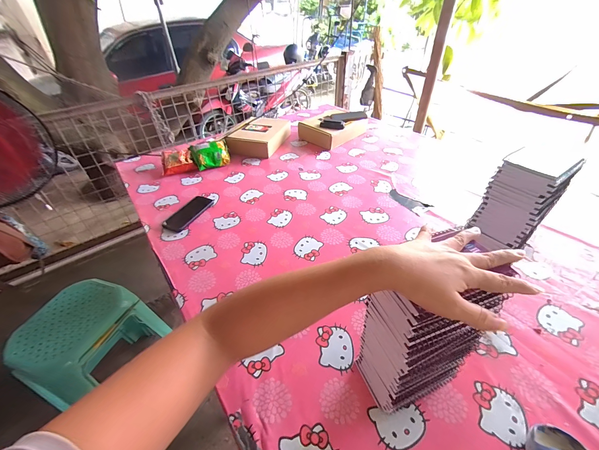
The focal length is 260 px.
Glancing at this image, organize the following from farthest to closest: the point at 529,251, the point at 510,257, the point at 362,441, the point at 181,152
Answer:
the point at 181,152
the point at 529,251
the point at 362,441
the point at 510,257

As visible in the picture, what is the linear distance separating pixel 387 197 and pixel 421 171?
0.813 ft

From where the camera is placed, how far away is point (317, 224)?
2.610 ft

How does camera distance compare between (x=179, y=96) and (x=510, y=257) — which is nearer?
(x=510, y=257)

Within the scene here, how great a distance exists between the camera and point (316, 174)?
1.018 meters

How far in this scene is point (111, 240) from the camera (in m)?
1.362

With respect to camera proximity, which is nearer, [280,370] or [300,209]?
[280,370]

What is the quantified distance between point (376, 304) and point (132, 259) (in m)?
1.490

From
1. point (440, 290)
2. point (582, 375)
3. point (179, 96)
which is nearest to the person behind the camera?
point (440, 290)

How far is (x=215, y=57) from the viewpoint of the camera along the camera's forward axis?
2.105 meters

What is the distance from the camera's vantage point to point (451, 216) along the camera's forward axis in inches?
31.50

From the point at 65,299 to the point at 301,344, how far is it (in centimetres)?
95.7

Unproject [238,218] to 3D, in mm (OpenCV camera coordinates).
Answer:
(-194, -22, 833)

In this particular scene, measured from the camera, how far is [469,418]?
16.65 inches

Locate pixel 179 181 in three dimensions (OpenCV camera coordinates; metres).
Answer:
(-0.455, -0.165, 1.002)

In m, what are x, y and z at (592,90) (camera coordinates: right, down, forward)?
(1.332, -0.609, 1.201)

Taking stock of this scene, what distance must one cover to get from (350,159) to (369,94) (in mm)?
1109

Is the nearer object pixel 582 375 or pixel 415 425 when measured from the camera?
pixel 415 425

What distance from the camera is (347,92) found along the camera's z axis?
1.778 metres

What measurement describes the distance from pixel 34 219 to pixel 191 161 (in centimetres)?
75.5

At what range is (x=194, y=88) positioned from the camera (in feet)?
3.980

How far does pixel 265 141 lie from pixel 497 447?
1065mm

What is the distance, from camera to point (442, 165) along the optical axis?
3.446 ft
